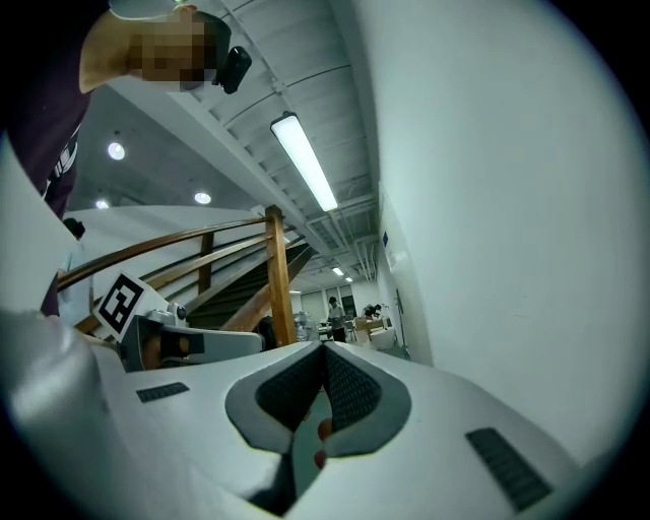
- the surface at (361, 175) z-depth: 1.85m.
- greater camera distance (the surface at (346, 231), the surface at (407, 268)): The surface at (346, 231).
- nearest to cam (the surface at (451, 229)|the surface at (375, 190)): The surface at (451, 229).
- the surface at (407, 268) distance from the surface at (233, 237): 2.93m.
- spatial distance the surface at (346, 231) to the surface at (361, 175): 1.26m.
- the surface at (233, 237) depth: 2.66m.
